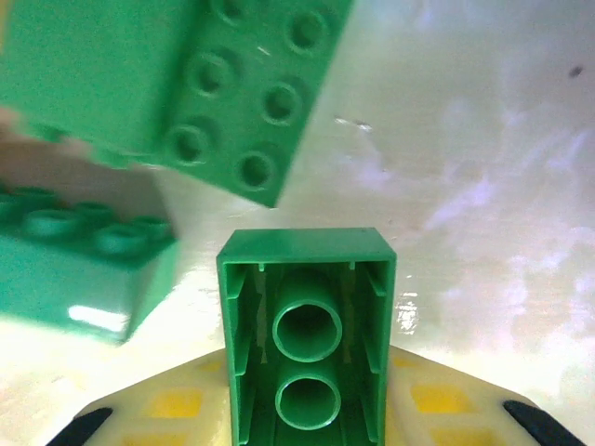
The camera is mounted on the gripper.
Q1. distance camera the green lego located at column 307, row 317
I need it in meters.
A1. 0.081 meters

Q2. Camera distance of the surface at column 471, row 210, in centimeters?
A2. 10.8 centimeters

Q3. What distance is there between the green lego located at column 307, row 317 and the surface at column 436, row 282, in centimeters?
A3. 5.2 centimeters

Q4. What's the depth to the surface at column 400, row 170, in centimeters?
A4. 10.6 centimeters

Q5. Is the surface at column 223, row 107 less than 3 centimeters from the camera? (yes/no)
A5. no

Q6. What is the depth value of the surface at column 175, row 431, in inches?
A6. 2.3 inches

